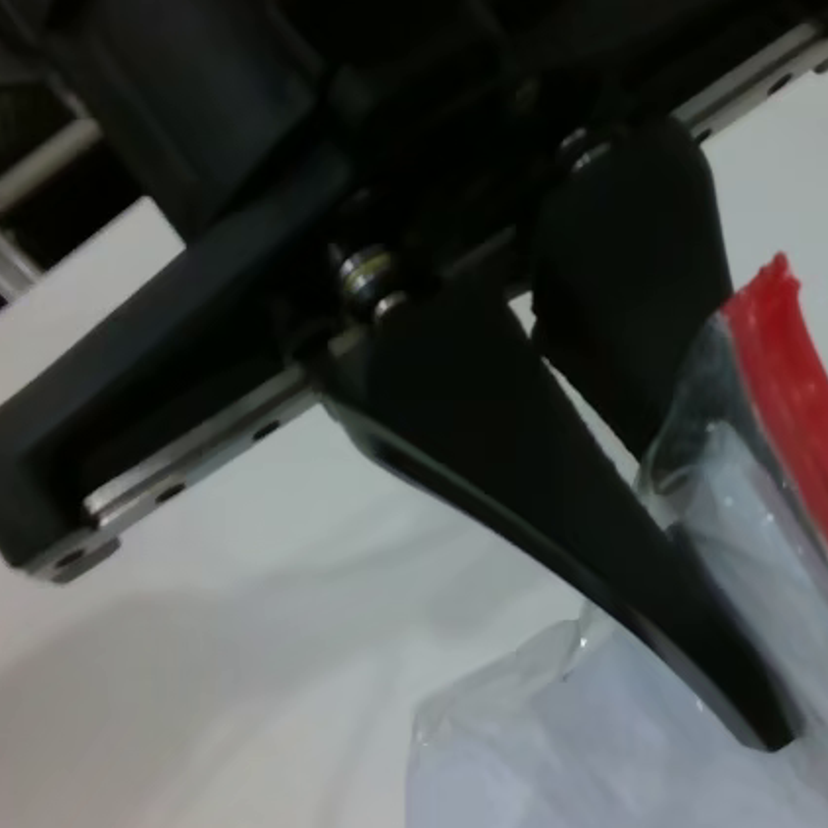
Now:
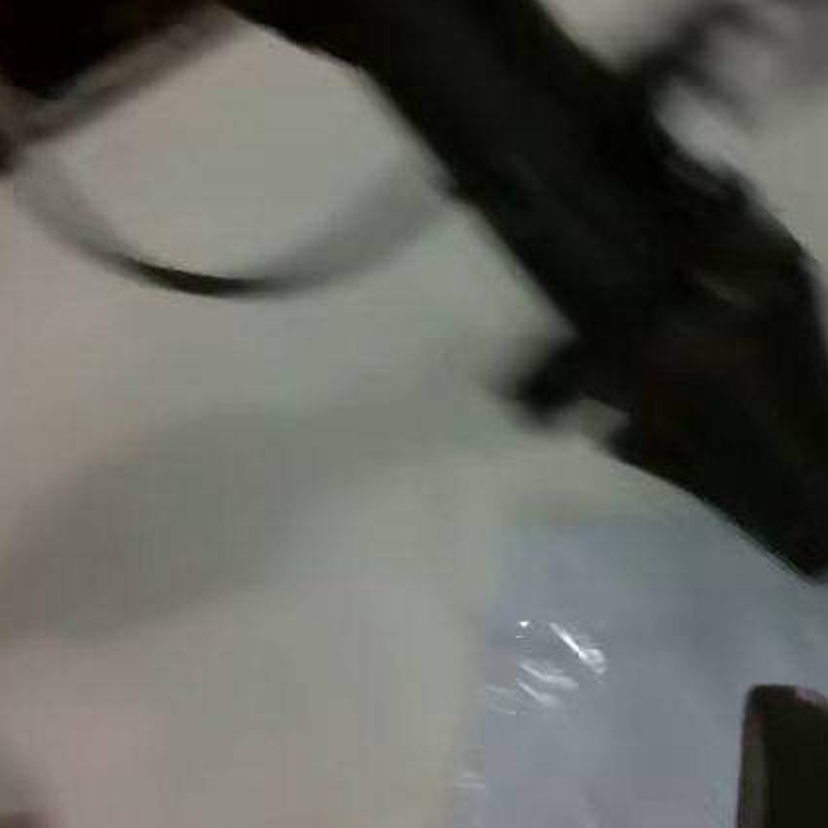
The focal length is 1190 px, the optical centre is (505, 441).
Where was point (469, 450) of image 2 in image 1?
hidden
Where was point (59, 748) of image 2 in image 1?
out of view
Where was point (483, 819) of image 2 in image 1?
out of view
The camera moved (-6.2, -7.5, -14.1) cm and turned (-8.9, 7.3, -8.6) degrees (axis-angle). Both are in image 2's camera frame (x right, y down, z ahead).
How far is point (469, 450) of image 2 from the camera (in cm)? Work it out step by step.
Same point in image 1: hidden, so can't triangulate
Depth ≈ 56.9 cm
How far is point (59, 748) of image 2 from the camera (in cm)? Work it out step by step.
Same point in image 1: out of view, so can't triangulate
Depth ≈ 54.8 cm
